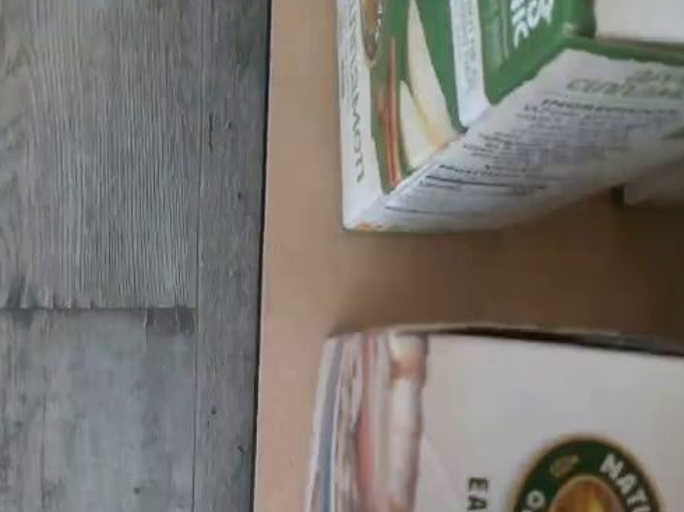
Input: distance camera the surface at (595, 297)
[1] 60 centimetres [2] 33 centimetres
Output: [2] 33 centimetres
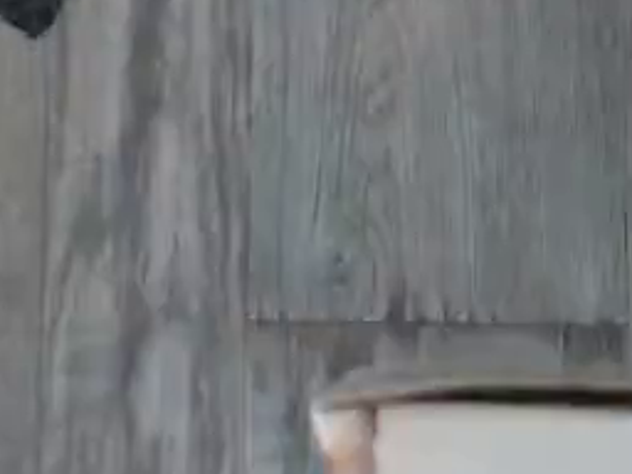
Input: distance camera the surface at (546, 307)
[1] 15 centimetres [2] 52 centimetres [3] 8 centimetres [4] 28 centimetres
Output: [2] 52 centimetres
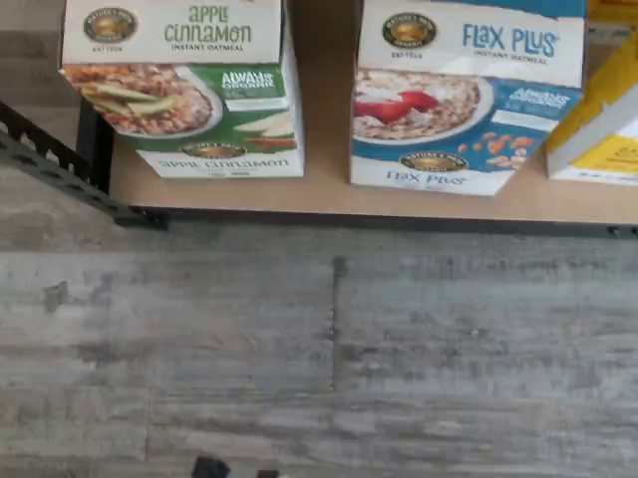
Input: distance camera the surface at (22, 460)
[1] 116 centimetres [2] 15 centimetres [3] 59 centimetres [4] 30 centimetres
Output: [3] 59 centimetres
